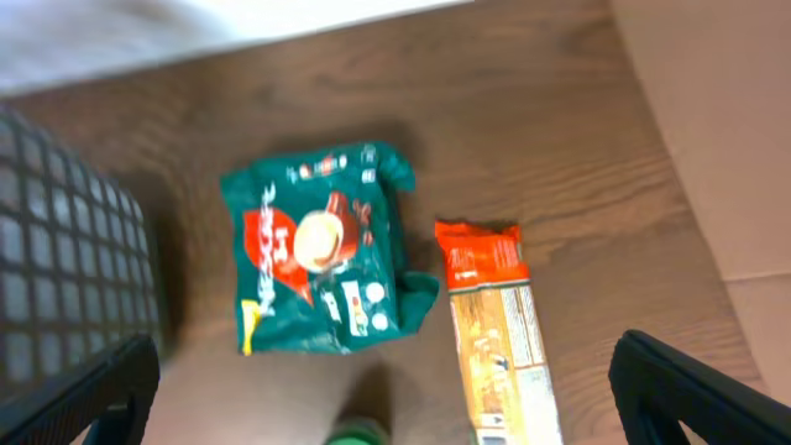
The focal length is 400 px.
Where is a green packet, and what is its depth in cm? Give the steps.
Pixel: (334, 297)
Opposite edges: (320, 151), (342, 353)
Size in pixels = √((342 − 320)² + (353 − 151)²) = 203 px
Physical size ≈ 19.1 cm
Depth = focal length × physical size / size in pixels = 400 × 19.1 / 203 = 37.6 cm
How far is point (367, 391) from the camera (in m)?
0.417
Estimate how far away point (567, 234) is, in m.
0.451
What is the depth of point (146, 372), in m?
0.090
